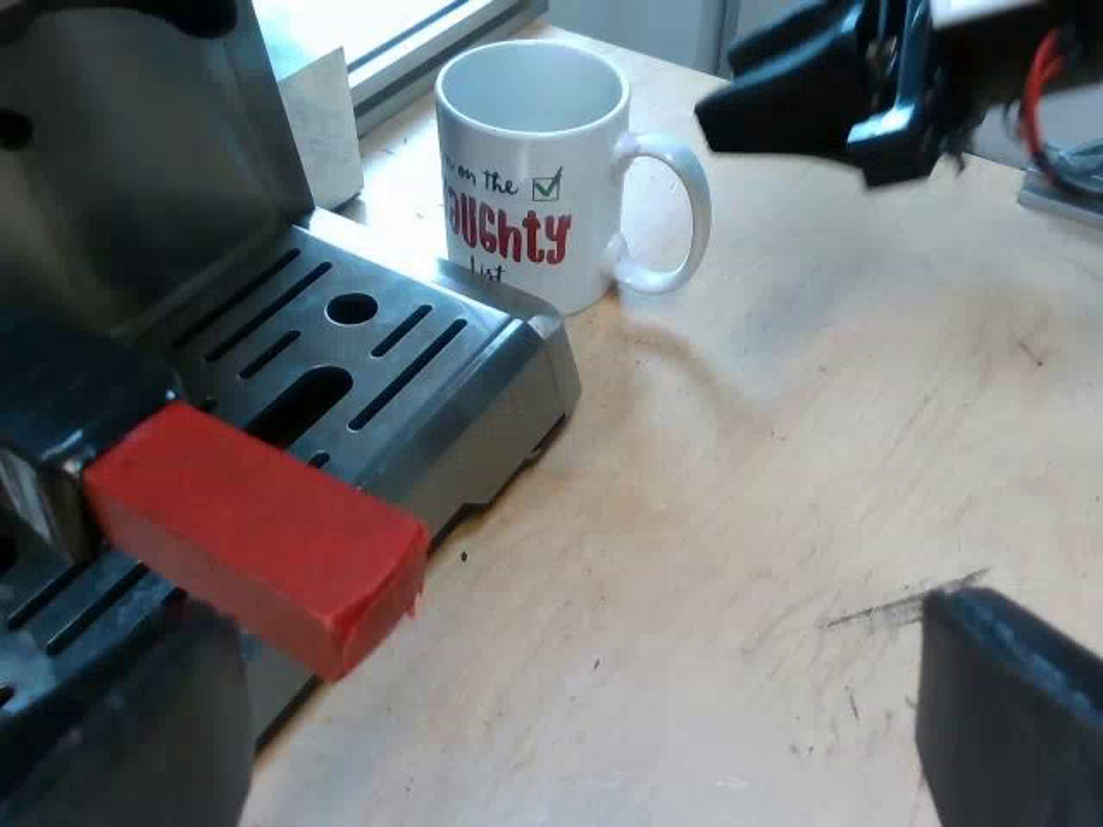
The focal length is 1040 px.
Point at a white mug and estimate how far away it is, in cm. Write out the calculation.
Pixel: (528, 173)
Edge pixels: (564, 41), (584, 307)
Size in the image = √((584 - 564)² + (307 - 41)²) = 267 px
Physical size ≈ 11.6 cm
Depth = focal length × physical size / size in the image = 1040 × 11.6 / 267 = 45.2 cm
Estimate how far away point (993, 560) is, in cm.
38.8
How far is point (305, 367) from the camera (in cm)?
36.6
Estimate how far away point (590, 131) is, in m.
0.41
